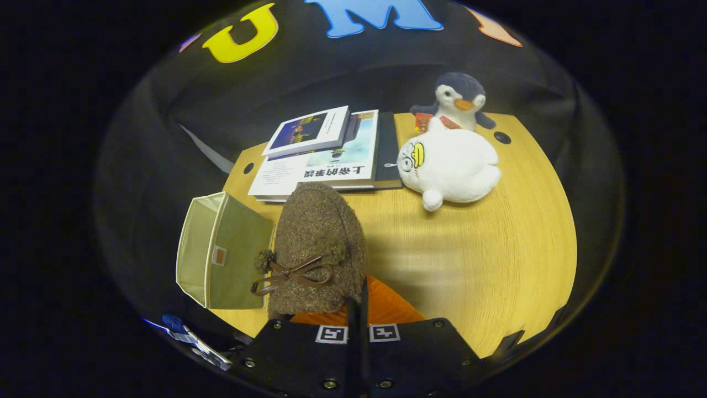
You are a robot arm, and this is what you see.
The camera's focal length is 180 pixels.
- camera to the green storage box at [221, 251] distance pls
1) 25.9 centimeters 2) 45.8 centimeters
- 1) 25.9 centimeters
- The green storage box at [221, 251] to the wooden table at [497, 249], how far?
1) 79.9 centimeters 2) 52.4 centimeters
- 2) 52.4 centimeters
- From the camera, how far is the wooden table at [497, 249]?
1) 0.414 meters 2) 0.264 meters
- 2) 0.264 meters
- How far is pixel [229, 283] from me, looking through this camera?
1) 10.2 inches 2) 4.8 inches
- 1) 10.2 inches
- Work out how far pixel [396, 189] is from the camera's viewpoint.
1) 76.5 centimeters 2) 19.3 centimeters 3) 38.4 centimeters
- 3) 38.4 centimeters
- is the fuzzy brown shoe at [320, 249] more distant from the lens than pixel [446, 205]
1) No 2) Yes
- 1) No
